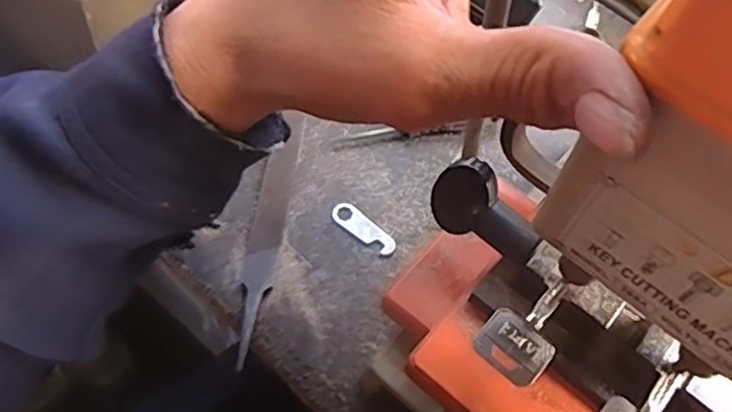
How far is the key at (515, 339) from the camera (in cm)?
26.5
